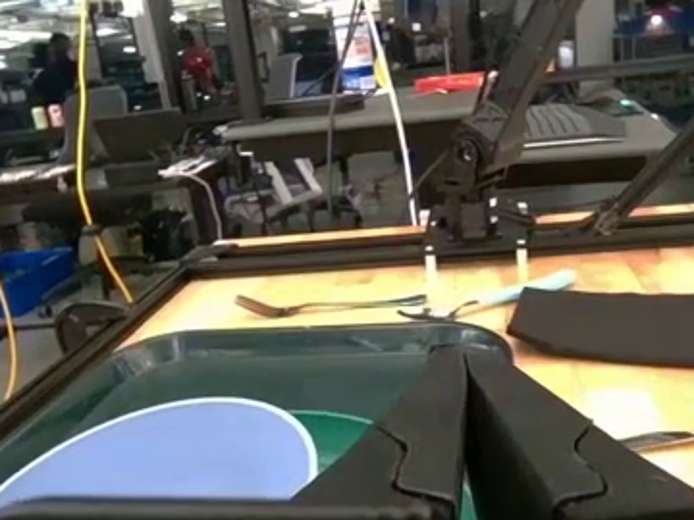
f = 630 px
Operator: If you measured straight from pixel (453, 139) to pixel (122, 155) with a ruler, what would you get? Reply in plain English.
Robot: It's about 66.1 in.
Operator: As seen in the photo, which lies farther from the camera: pixel (453, 139) or pixel (14, 490)? Reply in plain English.
Robot: Pixel (453, 139) is further away.
Operator: Determine the distance from pixel (35, 286) to pixel (143, 395). Reply in plain English.
Robot: I get 104.6 in.
Operator: Let me know the depth of pixel (143, 395). Reply in plain English.
Robot: Its depth is about 20.5 in.
Operator: Pixel (259, 137) from pixel (465, 336), distance? Reply in plain English.
Robot: ~28.4 in
Operator: Can you tell if pixel (465, 336) is more than 44 in away from the camera? Answer yes or no.
Robot: no
